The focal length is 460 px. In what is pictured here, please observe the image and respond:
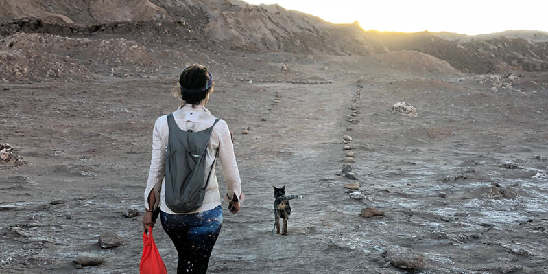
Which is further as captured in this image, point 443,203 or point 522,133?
point 522,133

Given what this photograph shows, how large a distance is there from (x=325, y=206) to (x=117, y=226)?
8.11 ft

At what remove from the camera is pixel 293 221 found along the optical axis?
5156mm

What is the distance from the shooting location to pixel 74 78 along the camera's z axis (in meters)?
17.0

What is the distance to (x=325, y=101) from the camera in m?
17.0

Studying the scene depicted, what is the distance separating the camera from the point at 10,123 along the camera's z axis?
10.8 metres

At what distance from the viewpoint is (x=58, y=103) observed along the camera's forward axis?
509 inches

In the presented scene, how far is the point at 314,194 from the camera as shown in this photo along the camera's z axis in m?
6.40

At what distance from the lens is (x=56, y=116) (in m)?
11.9

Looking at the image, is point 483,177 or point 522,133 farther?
point 522,133

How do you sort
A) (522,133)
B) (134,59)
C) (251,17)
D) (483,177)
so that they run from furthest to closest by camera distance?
1. (251,17)
2. (134,59)
3. (522,133)
4. (483,177)

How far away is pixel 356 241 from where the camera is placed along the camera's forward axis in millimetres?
4423

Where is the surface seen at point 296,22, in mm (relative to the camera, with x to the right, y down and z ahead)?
(2851, -14763, 59092)

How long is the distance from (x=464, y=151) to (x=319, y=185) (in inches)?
178

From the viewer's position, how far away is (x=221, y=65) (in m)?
25.7

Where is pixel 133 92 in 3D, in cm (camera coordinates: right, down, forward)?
(-467, -147, 1514)

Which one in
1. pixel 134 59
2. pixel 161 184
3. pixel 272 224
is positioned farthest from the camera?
pixel 134 59

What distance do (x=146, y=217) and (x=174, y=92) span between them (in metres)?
0.74

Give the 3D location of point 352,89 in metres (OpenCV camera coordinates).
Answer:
(3.42, -2.07, 20.00)

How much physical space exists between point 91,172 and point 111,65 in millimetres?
15130

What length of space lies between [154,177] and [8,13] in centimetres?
5103

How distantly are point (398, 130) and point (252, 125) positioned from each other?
389 cm

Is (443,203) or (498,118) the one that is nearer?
(443,203)
